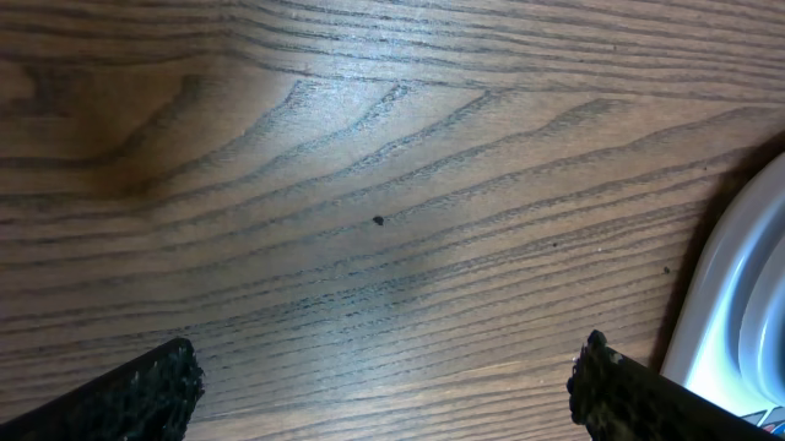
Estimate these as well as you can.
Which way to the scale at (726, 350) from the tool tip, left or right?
Right.
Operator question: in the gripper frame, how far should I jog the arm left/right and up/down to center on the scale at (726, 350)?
Right 16.5 cm, then down 7.1 cm.
